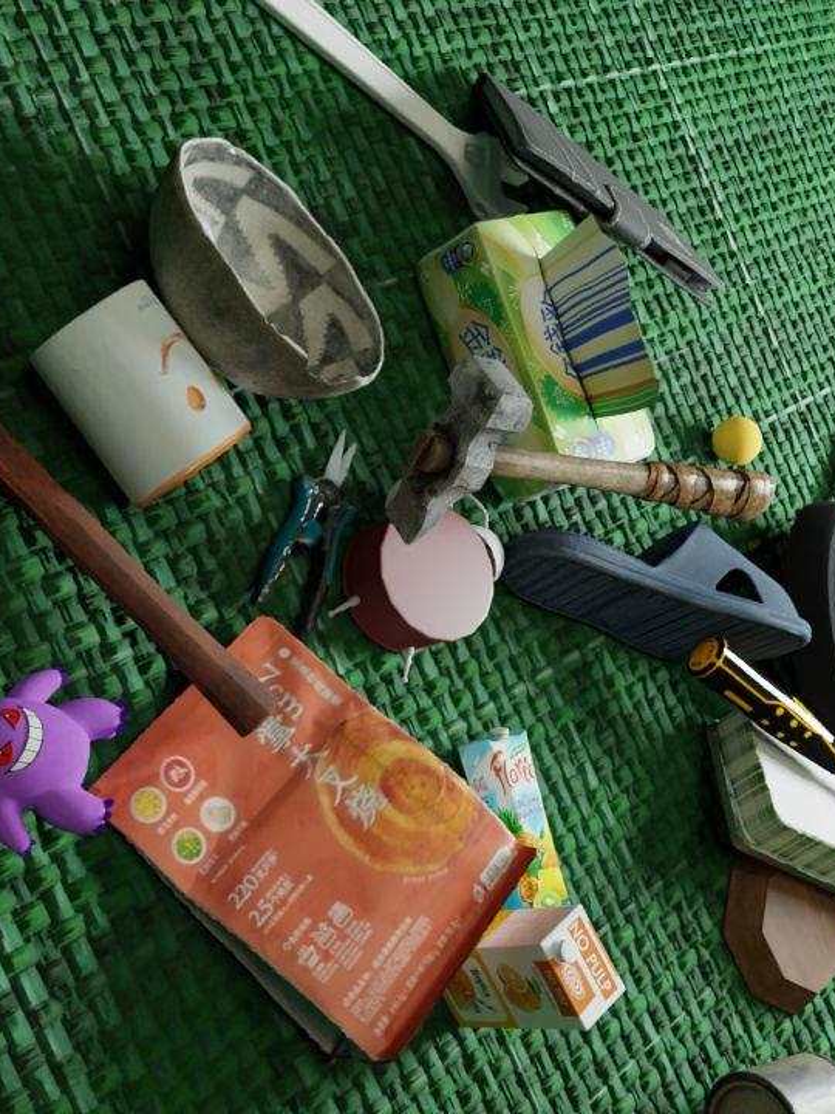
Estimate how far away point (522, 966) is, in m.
0.836
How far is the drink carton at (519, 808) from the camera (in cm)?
93.3
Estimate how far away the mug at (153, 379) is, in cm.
81.3
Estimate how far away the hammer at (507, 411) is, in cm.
94.1
